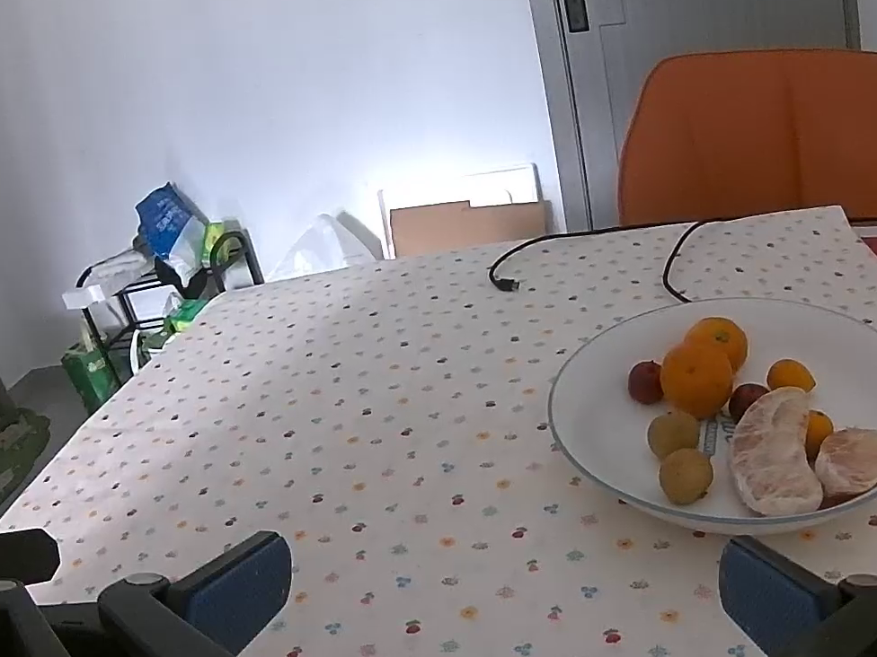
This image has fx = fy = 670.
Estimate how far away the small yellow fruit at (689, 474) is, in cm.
32.3
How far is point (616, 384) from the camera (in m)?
0.392
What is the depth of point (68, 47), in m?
1.677
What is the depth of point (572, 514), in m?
0.331
